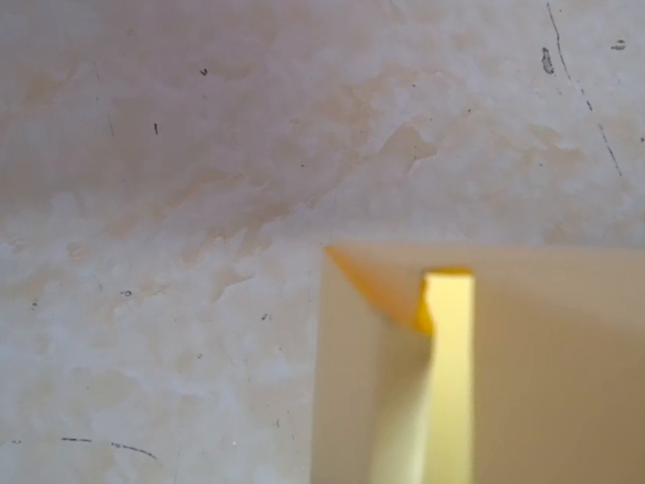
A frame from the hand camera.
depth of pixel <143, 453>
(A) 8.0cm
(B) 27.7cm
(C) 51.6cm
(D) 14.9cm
B
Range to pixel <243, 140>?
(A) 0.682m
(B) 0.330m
B
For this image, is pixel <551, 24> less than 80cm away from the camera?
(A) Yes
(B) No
A
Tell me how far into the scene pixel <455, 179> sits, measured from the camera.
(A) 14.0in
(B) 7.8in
A
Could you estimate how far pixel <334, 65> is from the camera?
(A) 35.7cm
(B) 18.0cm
A
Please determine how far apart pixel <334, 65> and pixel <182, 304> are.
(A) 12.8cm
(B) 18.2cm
B
